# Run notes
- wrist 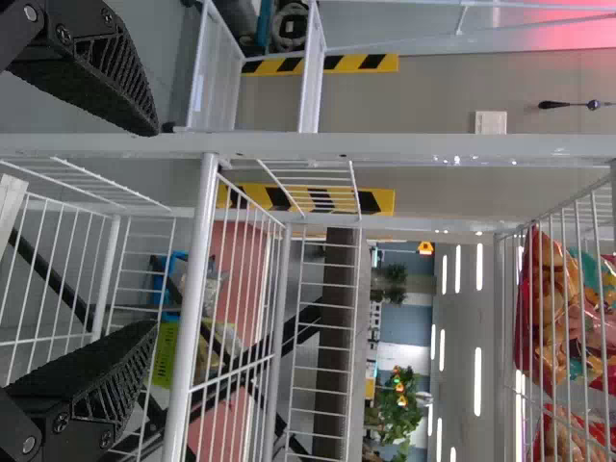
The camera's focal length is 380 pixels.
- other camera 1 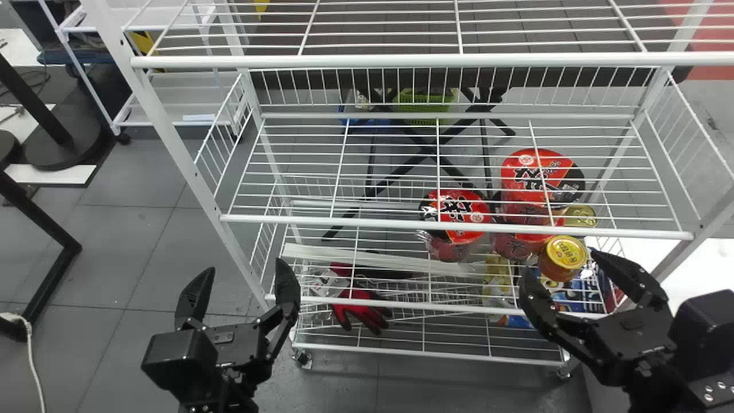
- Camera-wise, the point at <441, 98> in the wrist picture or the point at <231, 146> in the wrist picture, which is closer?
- The point at <231, 146> in the wrist picture
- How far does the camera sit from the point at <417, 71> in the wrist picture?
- 1.58 metres
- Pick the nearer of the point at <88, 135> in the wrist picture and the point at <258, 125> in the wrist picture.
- The point at <88, 135> in the wrist picture
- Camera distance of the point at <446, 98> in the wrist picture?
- 1.53 metres
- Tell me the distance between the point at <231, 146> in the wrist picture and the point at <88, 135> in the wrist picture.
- 0.12 metres
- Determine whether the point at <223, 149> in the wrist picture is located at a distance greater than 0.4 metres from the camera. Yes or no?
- No
